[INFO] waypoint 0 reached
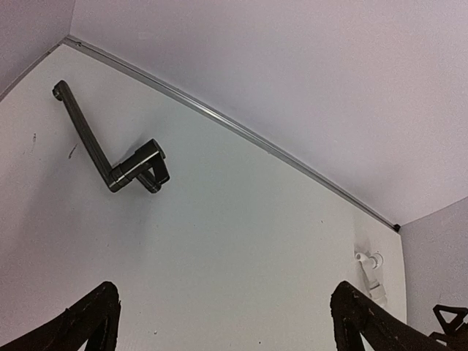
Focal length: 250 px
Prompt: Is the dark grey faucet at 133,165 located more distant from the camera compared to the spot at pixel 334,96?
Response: No

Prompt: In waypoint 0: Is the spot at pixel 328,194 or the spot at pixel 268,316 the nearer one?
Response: The spot at pixel 268,316

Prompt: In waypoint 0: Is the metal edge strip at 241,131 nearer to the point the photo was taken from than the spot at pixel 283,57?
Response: No

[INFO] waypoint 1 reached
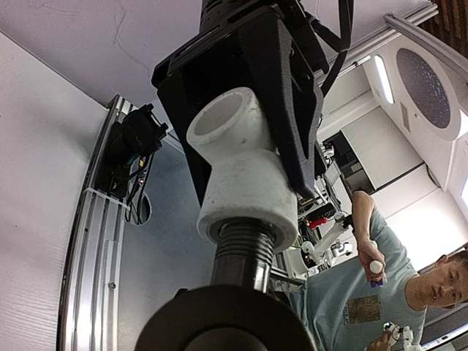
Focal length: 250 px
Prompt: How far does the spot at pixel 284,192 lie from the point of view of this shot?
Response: 0.084 meters

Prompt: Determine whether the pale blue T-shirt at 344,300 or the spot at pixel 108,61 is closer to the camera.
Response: The spot at pixel 108,61

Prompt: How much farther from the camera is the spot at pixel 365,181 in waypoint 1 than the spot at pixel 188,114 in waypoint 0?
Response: 4.003 meters

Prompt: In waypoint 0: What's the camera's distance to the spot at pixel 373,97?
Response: 0.414 meters

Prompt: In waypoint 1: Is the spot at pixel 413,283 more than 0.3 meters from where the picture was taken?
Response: Yes

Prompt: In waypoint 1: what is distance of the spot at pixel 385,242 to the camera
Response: 0.792 meters

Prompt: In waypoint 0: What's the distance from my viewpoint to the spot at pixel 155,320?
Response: 0.262 meters

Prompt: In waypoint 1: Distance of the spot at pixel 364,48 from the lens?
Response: 0.532 meters

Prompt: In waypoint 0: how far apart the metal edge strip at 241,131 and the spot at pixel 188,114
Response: 0.121 meters

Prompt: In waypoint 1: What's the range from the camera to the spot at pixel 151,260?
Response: 0.466 meters

